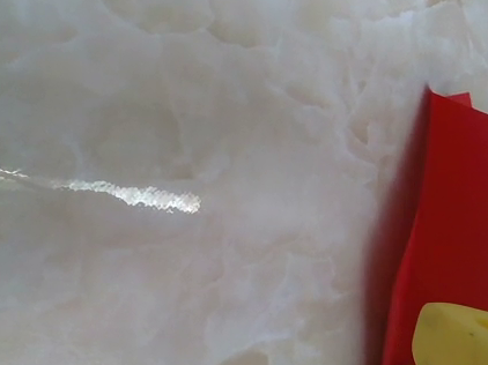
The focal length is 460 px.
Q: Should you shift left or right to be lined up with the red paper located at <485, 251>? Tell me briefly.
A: Should be right.
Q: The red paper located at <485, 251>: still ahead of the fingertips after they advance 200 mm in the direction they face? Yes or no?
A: No.
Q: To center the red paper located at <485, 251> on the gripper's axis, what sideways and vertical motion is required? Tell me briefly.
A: You'd move 122 mm right and 45 mm down.
